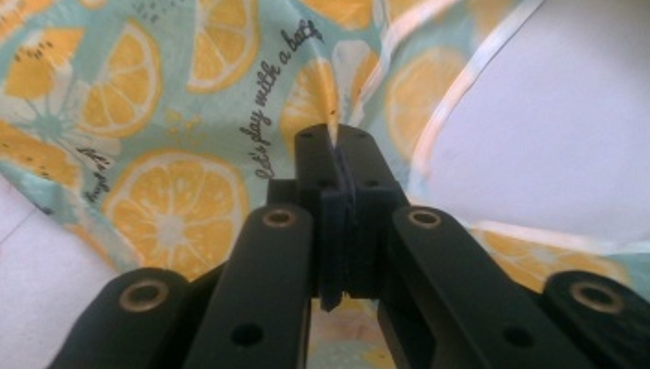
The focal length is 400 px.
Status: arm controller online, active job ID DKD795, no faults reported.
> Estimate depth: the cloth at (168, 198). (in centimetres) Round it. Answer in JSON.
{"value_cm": 14}
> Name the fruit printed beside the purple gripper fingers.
The gripper is black; the fruit is citrus slices
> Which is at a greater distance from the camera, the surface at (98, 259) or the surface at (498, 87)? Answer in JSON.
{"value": "surface at (498, 87)"}
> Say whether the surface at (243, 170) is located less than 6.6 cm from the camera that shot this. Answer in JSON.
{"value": false}
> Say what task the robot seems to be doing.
Gripping or handling a patterned fabric item
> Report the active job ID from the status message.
The active job ID is DKD795.
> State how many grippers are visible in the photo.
There is one gripper visible.
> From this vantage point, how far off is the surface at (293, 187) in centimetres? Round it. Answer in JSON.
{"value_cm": 10}
